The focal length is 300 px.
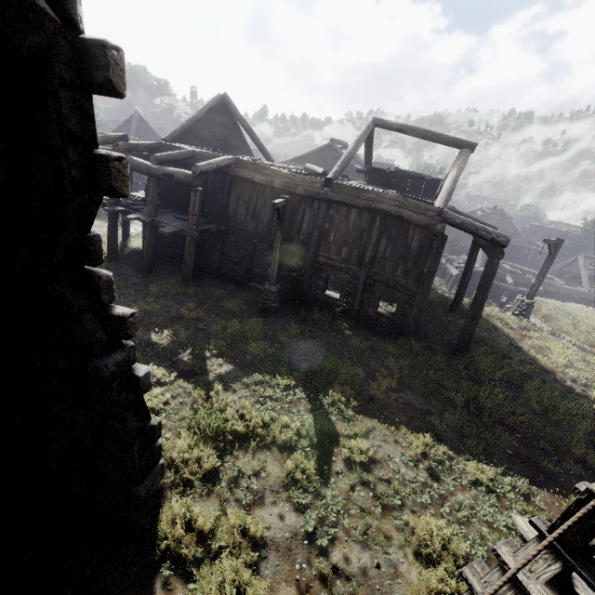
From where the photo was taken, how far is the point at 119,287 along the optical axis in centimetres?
1254

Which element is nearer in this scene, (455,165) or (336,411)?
(336,411)

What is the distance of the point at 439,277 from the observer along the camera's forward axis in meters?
34.2

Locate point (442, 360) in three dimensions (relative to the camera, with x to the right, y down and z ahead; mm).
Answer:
(5628, 2427, 11508)

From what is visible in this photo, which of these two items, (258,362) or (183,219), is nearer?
(258,362)

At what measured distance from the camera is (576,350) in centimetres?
1451

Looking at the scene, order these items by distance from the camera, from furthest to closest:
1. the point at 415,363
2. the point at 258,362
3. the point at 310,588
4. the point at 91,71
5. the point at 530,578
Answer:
the point at 415,363
the point at 258,362
the point at 310,588
the point at 530,578
the point at 91,71

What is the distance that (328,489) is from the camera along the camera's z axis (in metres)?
6.14

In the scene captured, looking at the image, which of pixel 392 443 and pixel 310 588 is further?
pixel 392 443

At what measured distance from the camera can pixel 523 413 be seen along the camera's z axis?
945 cm

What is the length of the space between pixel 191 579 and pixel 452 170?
49.6ft

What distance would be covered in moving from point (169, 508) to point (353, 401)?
5130 millimetres

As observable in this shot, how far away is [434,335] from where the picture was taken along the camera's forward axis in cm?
1328

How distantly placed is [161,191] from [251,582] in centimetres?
1620

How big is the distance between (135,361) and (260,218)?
10965mm

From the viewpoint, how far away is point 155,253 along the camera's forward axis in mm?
16859

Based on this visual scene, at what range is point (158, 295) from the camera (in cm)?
1242

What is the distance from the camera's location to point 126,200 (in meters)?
16.2

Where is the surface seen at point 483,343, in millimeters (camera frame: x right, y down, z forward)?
(8366, 2065, 13352)

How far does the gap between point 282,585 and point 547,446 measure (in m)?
7.91

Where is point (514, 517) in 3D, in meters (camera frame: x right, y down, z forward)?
(4.49, 4.54, 6.15)

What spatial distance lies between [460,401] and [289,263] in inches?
337

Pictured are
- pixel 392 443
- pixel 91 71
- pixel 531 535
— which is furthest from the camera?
pixel 392 443
